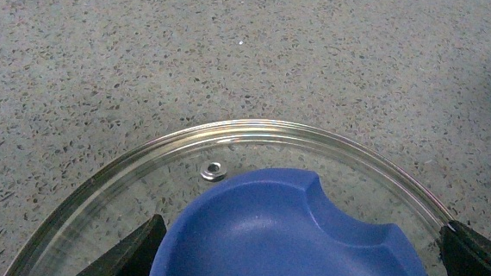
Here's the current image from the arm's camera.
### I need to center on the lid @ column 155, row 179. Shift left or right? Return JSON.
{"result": "left"}

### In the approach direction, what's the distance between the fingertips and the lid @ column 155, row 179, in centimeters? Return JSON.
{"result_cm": 3.5}

